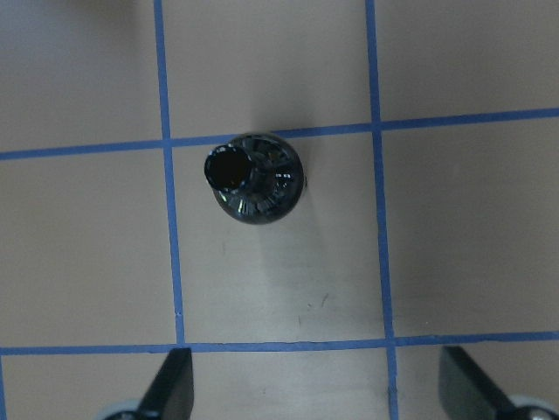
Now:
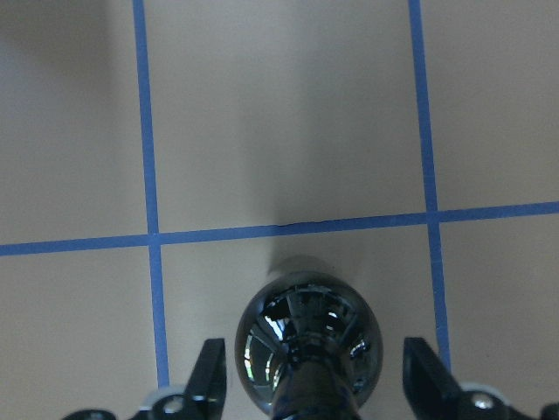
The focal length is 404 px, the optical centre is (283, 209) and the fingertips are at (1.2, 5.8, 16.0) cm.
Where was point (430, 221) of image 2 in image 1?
[374, 130]
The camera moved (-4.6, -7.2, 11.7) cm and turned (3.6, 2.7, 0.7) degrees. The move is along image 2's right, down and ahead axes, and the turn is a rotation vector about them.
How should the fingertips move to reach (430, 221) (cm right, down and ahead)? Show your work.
Match in image 1: (374, 130)
Lens distortion: small
Without the rotation = (374, 130) rotated by (-3.6, -2.7, -0.7) degrees = (353, 156)
Parallax in x = 353 - 430 = -77 px
Pixels from centre = 353 - 283 = 70 px
Depth = (focal length × move right - pixels from centre × move ahead) / parallax = (404 × (-4.6) - 70 × 11.7) / (-77) = (-1858.4 - 819) / (-77) = -2677.4 / (-77) = 34.8 cm
Right of the camera = (x - centre x) × depth / focal length = (430 - 283) × 34.8 / 404 = 12.7 cm
Down from the camera = (y - centre y) × depth / focal length = (221 - 209) × 34.8 / 404 = 1.0 cm
Offset = (right, down, depth) - fingertips = (12.7, 1.0, 34.8) - (1.2, 5.8, 16.0) = (11.5, -4.8, 18.8) cm
Between the fingers? no
